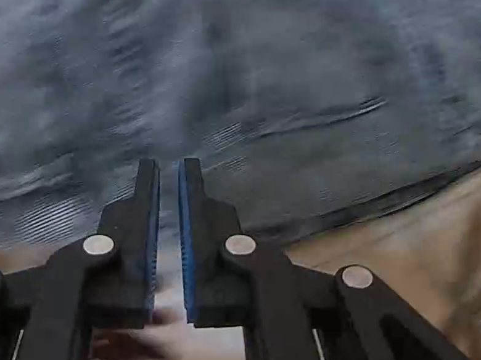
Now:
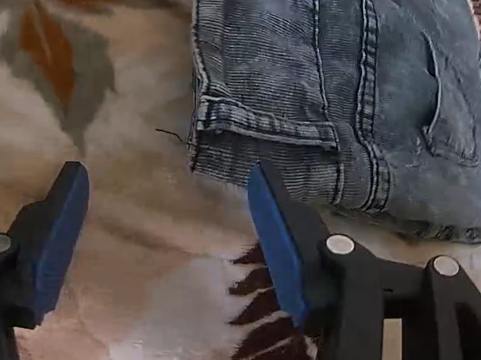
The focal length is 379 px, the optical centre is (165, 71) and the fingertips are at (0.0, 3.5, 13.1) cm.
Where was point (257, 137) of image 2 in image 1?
out of view
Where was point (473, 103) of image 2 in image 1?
[366, 28]
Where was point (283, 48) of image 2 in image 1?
[17, 100]
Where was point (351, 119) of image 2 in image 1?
[109, 143]
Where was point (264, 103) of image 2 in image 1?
out of view
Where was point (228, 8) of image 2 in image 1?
out of view
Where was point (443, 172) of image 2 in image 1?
[284, 151]
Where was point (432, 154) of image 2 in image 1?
[251, 140]
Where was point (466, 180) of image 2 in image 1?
[346, 139]
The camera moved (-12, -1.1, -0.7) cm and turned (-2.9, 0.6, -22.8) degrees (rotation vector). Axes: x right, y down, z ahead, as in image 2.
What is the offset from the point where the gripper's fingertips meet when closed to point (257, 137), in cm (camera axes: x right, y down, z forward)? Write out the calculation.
In image 1: out of view, so can't triangulate
Estimated depth ≈ 13.1 cm
Right of the camera ≈ 3.3 cm
Down from the camera ≈ 2.4 cm
From the fingertips = (right, down, depth) - fingertips = (3.3, 2.4, 13.1) - (0.0, 3.5, 13.1) = (3.3, -1.1, 0.0) cm
Between the fingers? maybe
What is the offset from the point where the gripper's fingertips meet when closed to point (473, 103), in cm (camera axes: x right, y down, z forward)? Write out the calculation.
In image 1: (366, 28)
Lens distortion: too large to triangulate
Estimated depth ≈ 23.1 cm
Right of the camera ≈ 24.9 cm
Down from the camera ≈ 2.6 cm
From the fingertips = (right, down, depth) - fingertips = (24.9, 2.6, 23.1) - (0.0, 3.5, 13.1) = (24.9, -0.9, 10.0) cm
Between the fingers? no
